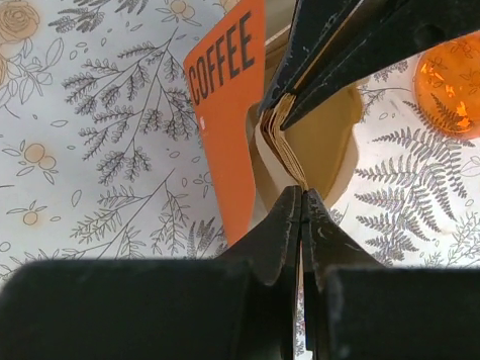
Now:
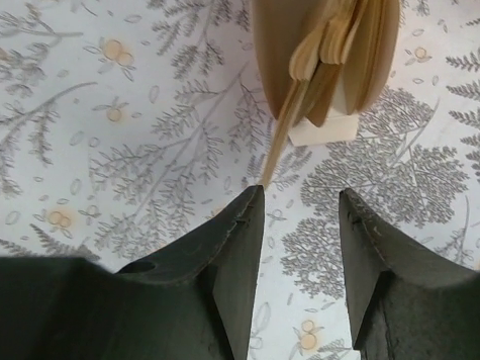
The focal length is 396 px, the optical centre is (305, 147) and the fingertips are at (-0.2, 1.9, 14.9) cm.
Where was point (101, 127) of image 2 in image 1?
[15, 231]
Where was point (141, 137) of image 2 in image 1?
[59, 241]
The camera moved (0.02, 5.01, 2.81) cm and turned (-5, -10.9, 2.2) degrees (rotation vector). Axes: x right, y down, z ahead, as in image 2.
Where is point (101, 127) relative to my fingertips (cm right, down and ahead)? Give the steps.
Match in image 1: (15, 231)
Lens distortion: small
With the camera's turn undone = (15, 231) rotated by (5, 10.9, -2.2) degrees = (123, 197)
Disparity in y = 197 - 127 = 70 px
Pixels from centre = 197 - 147 = 50 px
Depth = (focal length × move down - pixels from centre × move ahead) / disparity = (396 × 5.01 - 50 × 2.81) / 70 = (1983.96 - 140.5) / 70 = 1843.46 / 70 = 26.3 cm
Right of the camera ≈ -13.7 cm
Down from the camera ≈ -1.3 cm
Offset = (right, down, depth) - fingertips = (-13.7, -1.3, 26.3) - (-0.2, 1.9, 14.9) = (-13.5, -3.2, 11.4) cm
If I closed now, would that point be between the fingertips? no
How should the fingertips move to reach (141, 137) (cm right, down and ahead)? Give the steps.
Match in image 1: (59, 241)
Lens distortion: small
With the camera's turn undone = (59, 241) rotated by (5, 10.9, -2.2) degrees = (159, 205)
Disparity in y = 205 - 137 = 68 px
Pixels from centre = 205 - 147 = 58 px
Depth = (focal length × move down - pixels from centre × move ahead) / disparity = (396 × 5.01 - 58 × 2.81) / 68 = (1983.96 - 162.98) / 68 = 1820.98 / 68 = 26.8 cm
Right of the camera = (x - centre x) × depth / focal length = (141 - 305) × 26.8 / 396 = -11.1 cm
Down from the camera = (y - centre y) × depth / focal length = (137 - 147) × 26.8 / 396 = -0.7 cm
Offset = (right, down, depth) - fingertips = (-11.1, -0.7, 26.8) - (-0.2, 1.9, 14.9) = (-10.9, -2.6, 11.9) cm
If I closed now, would that point be between the fingertips? no
